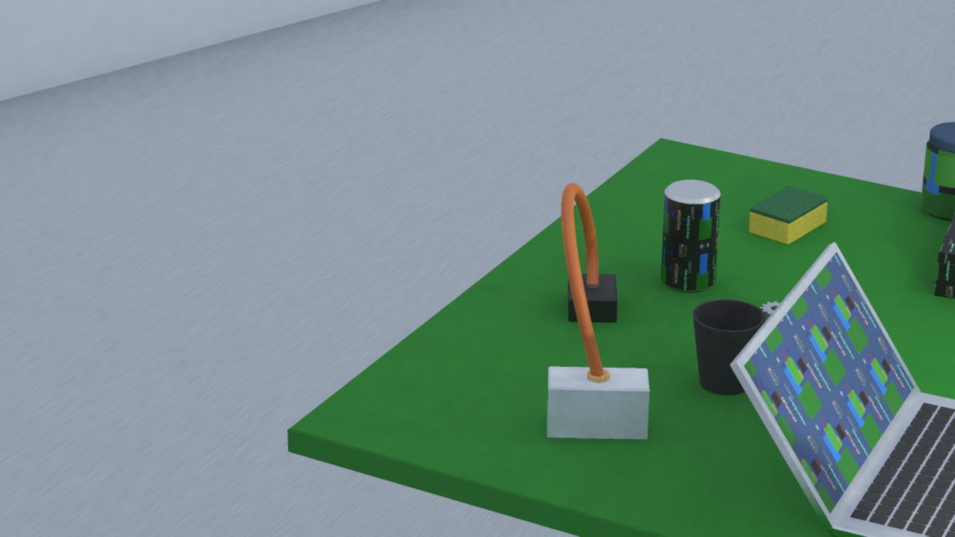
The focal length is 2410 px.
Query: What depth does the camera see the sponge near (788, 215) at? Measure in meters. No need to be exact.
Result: 3.0 metres.
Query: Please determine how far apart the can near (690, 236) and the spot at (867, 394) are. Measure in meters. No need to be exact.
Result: 0.4 metres.
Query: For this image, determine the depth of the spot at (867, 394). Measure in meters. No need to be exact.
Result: 2.5 metres.
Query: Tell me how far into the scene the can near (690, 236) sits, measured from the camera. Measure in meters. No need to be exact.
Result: 2.8 metres.
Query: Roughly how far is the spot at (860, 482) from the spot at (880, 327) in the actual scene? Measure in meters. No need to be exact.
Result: 0.2 metres.
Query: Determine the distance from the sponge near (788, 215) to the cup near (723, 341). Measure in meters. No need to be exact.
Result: 0.4 metres.
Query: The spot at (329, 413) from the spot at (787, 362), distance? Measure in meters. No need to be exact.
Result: 0.5 metres.
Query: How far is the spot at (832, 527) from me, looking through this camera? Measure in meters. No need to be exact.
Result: 2.4 metres.
